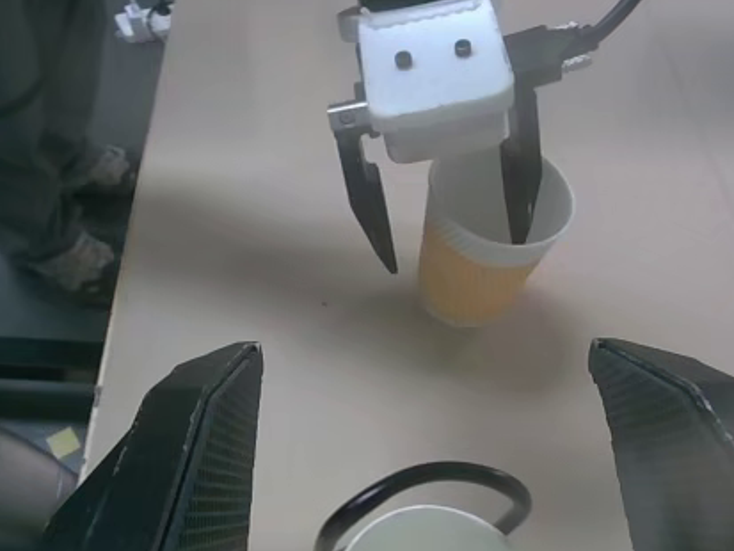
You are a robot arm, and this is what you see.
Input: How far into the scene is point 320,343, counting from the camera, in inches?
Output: Estimated at 14.3 in.
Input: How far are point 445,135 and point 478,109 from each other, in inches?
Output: Looks like 0.6 in.
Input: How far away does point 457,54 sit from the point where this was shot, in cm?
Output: It's 22.6 cm away.
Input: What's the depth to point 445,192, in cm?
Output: It's roughly 31.5 cm from the lens.
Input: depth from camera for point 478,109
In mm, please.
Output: About 225 mm.
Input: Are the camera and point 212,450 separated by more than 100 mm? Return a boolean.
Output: false
